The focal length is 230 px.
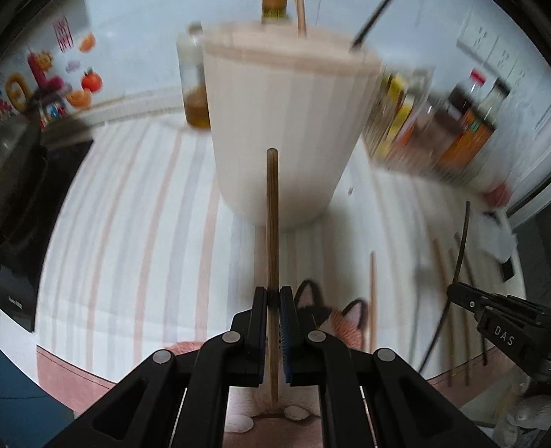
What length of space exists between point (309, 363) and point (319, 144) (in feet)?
0.497

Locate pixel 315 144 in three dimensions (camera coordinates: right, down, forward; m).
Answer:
(0.032, -0.062, 0.168)

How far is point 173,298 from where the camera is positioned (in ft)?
0.756

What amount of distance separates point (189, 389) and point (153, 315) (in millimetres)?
212

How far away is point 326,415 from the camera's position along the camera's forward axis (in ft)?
0.157

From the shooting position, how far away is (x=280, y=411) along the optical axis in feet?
0.602

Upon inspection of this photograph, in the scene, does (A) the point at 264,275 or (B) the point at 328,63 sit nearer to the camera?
(B) the point at 328,63

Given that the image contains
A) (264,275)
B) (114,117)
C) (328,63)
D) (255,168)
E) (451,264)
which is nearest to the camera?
(328,63)

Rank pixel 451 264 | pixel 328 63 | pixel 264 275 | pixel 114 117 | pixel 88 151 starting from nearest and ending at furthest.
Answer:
pixel 328 63, pixel 264 275, pixel 451 264, pixel 88 151, pixel 114 117

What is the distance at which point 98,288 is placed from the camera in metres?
0.219

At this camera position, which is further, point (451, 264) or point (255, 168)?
point (451, 264)

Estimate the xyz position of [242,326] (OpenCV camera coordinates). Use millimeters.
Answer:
(-14, 44, 89)

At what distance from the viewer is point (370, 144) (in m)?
0.330

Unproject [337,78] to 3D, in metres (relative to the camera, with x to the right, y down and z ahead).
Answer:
(0.039, -0.093, 0.118)

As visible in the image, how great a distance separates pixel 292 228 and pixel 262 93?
0.183 metres

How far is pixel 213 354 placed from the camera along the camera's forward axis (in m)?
0.067

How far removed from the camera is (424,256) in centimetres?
28.7

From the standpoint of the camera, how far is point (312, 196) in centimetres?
23.3

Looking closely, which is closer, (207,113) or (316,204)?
(316,204)

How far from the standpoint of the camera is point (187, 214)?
0.921 feet

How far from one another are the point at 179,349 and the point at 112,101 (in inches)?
19.44

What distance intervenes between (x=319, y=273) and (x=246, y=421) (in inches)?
7.76

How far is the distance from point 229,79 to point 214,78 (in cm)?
1.9
